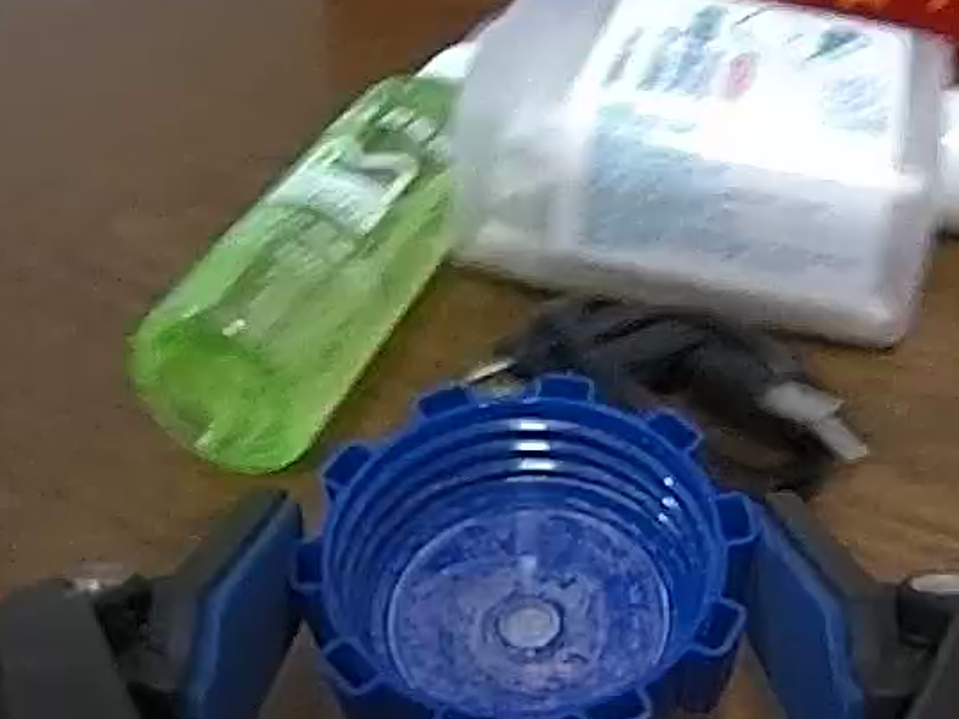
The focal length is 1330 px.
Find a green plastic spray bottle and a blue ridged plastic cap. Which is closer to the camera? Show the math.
Green plastic spray bottle: pixel (308, 285), depth ≈ 20.4 cm
Blue ridged plastic cap: pixel (516, 588), depth ≈ 13.7 cm
Compare the depths: 13.7 < 20.4
Closer to the camera: blue ridged plastic cap
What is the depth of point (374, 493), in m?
0.137
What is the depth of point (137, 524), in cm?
19.7
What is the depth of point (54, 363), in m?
0.230
